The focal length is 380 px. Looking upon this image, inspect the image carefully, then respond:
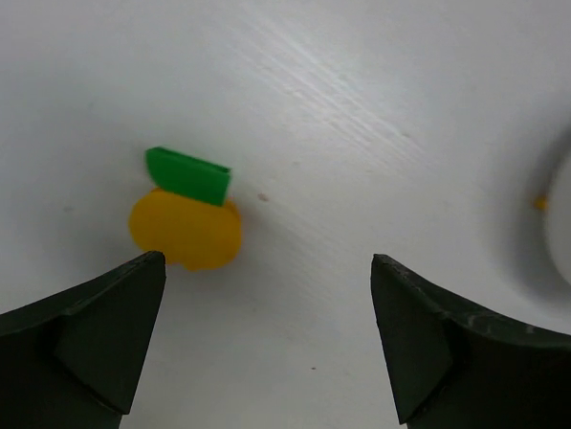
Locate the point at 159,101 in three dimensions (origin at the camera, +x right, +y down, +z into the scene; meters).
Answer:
(-0.076, -0.068, 0.223)

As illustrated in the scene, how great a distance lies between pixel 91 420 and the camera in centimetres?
9.2

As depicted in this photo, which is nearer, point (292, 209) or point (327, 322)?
point (292, 209)

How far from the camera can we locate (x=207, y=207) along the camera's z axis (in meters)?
0.210

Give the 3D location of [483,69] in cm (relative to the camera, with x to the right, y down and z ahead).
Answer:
(12.9, -9.4, 24.5)

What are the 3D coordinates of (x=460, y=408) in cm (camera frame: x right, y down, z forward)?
(3.6, 3.9, 7.6)

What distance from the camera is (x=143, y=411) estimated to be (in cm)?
26.8

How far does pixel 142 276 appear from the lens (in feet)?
0.409

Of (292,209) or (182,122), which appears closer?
(182,122)

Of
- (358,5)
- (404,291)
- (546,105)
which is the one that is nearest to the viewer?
(404,291)

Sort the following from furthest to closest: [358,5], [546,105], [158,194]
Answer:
[546,105] > [358,5] > [158,194]

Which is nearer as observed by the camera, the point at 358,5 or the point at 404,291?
the point at 404,291

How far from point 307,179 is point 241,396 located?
16.8 centimetres

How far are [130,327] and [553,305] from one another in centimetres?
31.6

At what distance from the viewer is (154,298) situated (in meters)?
0.139

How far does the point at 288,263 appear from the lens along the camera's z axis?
0.844 feet

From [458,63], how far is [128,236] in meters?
0.239

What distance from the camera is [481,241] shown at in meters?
0.273

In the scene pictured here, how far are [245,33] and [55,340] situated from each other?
7.79 inches

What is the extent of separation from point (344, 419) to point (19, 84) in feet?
1.047

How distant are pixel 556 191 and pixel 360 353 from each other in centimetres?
17.1

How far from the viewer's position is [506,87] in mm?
250

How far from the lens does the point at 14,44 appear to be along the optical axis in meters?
0.207
